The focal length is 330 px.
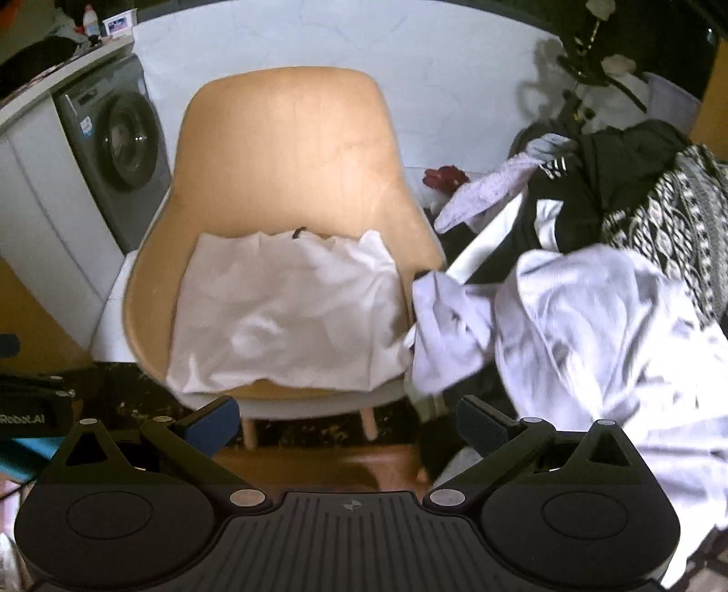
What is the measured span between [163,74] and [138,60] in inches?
6.10

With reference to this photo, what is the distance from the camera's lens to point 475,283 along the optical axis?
43.6cm

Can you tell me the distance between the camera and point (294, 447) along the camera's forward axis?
86.2cm

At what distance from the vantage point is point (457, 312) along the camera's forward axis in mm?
373

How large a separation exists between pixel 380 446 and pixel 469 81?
5.183 ft

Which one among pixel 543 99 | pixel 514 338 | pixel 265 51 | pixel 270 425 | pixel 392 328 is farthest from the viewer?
pixel 543 99

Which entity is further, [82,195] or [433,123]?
[433,123]

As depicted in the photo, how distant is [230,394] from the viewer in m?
0.52

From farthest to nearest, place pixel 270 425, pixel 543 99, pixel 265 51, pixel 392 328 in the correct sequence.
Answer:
1. pixel 543 99
2. pixel 265 51
3. pixel 270 425
4. pixel 392 328

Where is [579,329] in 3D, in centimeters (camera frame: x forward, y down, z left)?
(27.8, 1.7, -22.5)

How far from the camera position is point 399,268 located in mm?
599

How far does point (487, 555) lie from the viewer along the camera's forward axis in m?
0.04

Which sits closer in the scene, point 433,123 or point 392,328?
point 392,328

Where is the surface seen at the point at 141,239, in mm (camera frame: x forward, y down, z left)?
(1326, -332, 940)

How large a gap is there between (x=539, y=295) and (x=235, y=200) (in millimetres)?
584

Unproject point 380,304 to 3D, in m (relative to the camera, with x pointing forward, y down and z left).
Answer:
(0.587, -0.013, -0.055)

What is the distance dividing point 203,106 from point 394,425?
2.975 feet

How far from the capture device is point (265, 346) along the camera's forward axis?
1.780ft

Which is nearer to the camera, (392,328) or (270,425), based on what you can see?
(392,328)

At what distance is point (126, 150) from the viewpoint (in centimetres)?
107.7

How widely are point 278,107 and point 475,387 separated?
578 millimetres

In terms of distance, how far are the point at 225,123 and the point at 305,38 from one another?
0.98 meters

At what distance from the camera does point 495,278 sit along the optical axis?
0.43m
